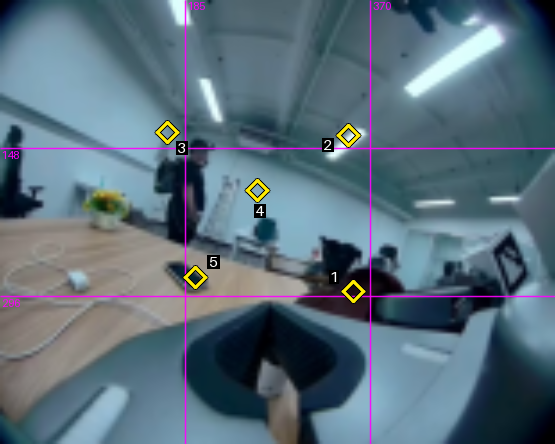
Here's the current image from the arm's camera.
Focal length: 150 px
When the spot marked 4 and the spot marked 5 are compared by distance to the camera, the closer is the spot marked 5.
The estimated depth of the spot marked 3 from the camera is 9.3 ft.
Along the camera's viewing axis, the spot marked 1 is 0.4 ft out.
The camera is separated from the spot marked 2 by 7.5 ft.
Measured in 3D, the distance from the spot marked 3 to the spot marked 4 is 9.3 ft.
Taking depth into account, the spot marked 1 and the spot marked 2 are 9.5 ft apart.
